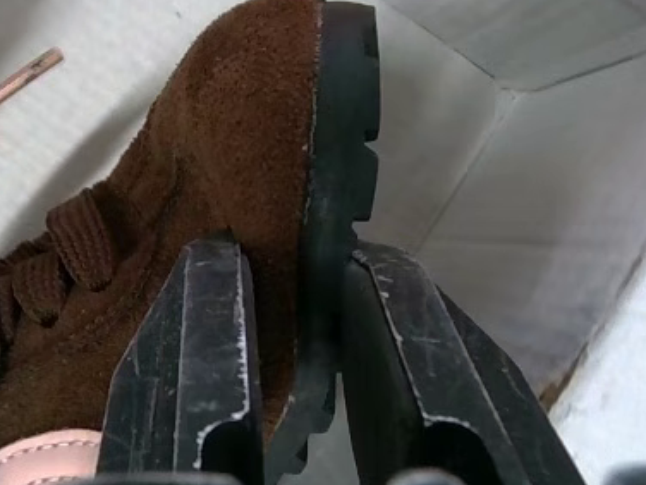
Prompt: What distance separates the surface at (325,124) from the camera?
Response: Roughly 10.0 centimetres.

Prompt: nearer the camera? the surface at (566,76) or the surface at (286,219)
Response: The surface at (286,219) sits closer.

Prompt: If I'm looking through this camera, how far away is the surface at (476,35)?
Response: Close to 20.6 centimetres.

